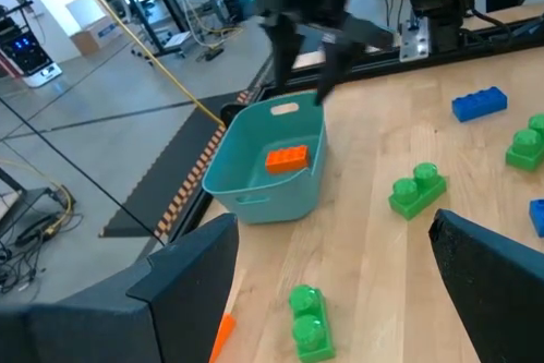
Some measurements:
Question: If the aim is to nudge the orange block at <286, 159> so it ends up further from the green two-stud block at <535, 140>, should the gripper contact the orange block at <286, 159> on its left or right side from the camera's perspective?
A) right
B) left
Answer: A

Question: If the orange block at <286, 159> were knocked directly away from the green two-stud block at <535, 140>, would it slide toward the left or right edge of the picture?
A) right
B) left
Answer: B

